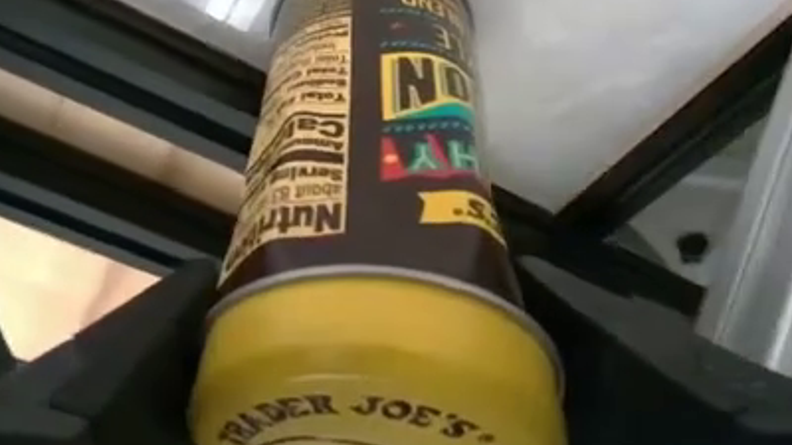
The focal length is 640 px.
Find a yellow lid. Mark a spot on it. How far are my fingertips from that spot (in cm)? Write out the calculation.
Where the fingertips would meet: at (365, 284), depth ≈ 11.0 cm
Yellow lid: at (377, 406), depth ≈ 7.1 cm
Forward = object depth - fingertip depth = 7.1 - 11.0 = -3.9 cm
Right of the fingertips ≈ -0.2 cm
Down from the fingertips ≈ 0.7 cm
Total distance = sqrt(forward^2 + right^2 + down^2) = sqrt((-3.9)^2 + (-0.2)^2 + 0.7^2) = 4.0 cm
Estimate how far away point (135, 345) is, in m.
0.07
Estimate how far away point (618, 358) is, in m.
0.07
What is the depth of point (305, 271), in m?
0.08
